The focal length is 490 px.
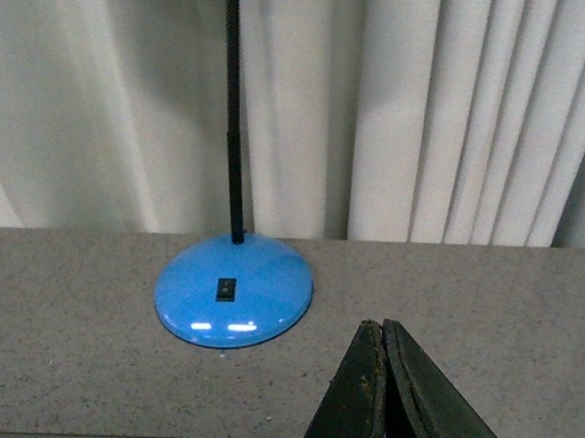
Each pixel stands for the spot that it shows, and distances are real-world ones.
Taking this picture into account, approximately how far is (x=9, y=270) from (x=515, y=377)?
47.0 centimetres

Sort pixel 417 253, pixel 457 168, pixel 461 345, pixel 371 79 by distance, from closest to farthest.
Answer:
pixel 461 345 → pixel 371 79 → pixel 457 168 → pixel 417 253

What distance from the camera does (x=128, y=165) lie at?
1.648 ft

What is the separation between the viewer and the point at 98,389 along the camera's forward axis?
36.8 cm

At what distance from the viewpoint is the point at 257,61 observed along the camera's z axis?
1.326 feet

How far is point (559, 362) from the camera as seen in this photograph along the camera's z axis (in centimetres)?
37.5

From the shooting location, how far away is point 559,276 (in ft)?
1.525

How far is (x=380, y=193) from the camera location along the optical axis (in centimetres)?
48.7

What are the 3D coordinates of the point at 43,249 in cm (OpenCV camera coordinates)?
(-25.5, 3.2, 52.0)

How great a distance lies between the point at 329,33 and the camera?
41.5cm

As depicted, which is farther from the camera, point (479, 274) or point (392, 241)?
point (392, 241)

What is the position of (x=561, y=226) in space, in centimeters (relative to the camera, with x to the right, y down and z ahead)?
(30.3, 0.8, 52.9)

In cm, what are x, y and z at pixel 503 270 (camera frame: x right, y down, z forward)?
(21.1, 5.2, 47.4)

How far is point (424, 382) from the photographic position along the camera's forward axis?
7.5 cm

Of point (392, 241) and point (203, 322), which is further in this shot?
point (392, 241)

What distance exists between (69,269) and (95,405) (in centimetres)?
17.6

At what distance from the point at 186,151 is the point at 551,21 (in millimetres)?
350

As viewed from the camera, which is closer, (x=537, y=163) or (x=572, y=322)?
(x=572, y=322)

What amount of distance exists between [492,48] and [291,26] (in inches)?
6.36

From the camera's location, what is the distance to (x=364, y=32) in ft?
1.399

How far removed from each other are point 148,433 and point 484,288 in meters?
0.314

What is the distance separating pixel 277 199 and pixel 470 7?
9.61 inches

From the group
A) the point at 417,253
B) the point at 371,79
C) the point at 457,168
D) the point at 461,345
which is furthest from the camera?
the point at 417,253
